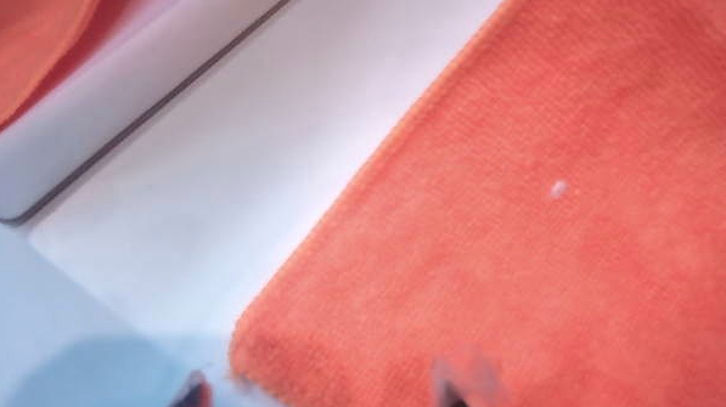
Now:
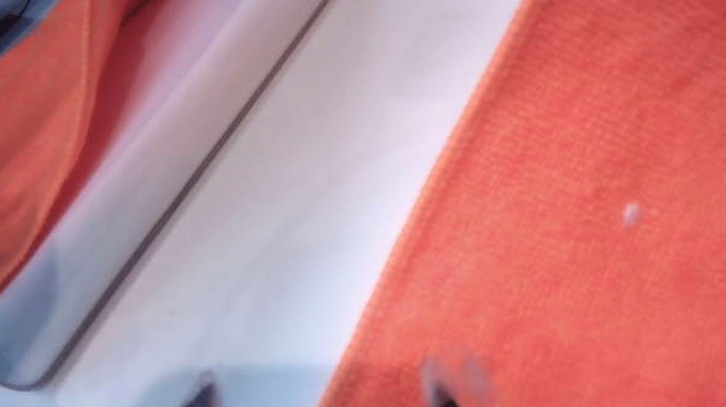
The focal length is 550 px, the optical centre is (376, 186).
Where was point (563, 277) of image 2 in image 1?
[491, 228]
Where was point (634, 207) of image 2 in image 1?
[562, 184]
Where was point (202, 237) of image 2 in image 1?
[189, 130]
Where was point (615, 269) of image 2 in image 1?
[535, 231]
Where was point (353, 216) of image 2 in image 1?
[326, 143]
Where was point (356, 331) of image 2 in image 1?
[310, 235]
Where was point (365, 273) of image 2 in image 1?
[327, 192]
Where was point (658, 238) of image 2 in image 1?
[575, 215]
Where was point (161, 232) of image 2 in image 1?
[151, 118]
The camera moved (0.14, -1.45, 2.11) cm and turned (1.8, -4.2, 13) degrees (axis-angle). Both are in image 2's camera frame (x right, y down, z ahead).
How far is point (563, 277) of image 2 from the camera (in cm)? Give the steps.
Same point in image 1: (491, 228)
Lens distortion: small
Without the rotation = (491, 228) rotated by (-1.8, 4.2, -13) degrees = (542, 214)
Parallax in y = 214 - 277 = -63 px
Pixels from centre = 214 - 186 = 28 px
Depth = (focal length · move down - pixels from centre · move ahead) / parallax = (550 · (-1.45) - 28 · 2.11) / (-63) = (-797.5 - 59.08) / (-63) = -856.58 / (-63) = 13.6 cm
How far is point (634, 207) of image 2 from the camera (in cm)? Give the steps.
Same point in image 1: (562, 184)
Lens distortion: small
Without the rotation = (562, 184) rotated by (-1.8, 4.2, -13) degrees = (604, 154)
Parallax in y = 154 - 207 = -53 px
Pixels from centre = 154 - 186 = -32 px
Depth = (focal length · move down - pixels from centre · move ahead) / parallax = (550 · (-1.45) - (-32) · 2.11) / (-53) = (-797.5 - (-67.52)) / (-53) = -729.98 / (-53) = 13.8 cm
